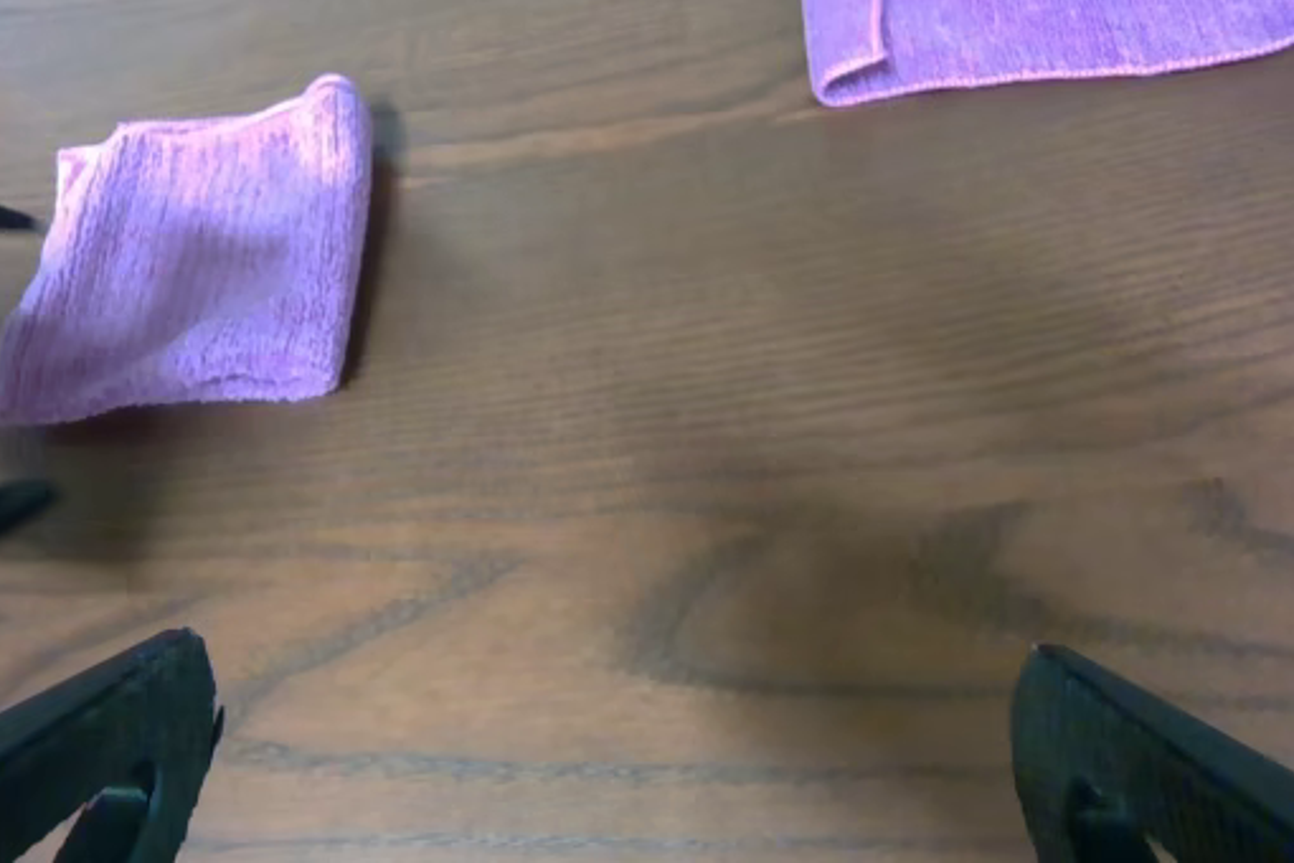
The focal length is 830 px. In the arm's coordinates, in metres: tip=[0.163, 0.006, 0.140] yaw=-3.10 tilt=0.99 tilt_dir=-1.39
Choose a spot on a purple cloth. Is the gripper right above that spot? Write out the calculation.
Purple cloth: at (927, 21)
Going straight down, the gripper lands at: (721, 817)
Offset right in the picture ~ 0.109 m
Offset up in the picture ~ 0.302 m
Picture right, in the arm's axes = (cos(yaw), sin(yaw)) = (cos(-3.10), sin(-3.10)) = (-0.999, -0.042)
Picture up, in the arm's axes = (-sin(yaw), cos(yaw)) = (0.042, -0.999)
Move = offset right * picture right + offset up * picture up = 0.109 * (-0.999, -0.042) + 0.302 * (0.042, -0.999) = (-0.096, -0.306) m
Target = tip + move = (0.163, 0.006) + (-0.096, -0.306) = (0.067, -0.300) m
Length of the move = sqrt((-0.096)**2 + (-0.306)**2) = 0.321 m
Lined up (within 0.02 m)? 0.321 >= 0.02, so no
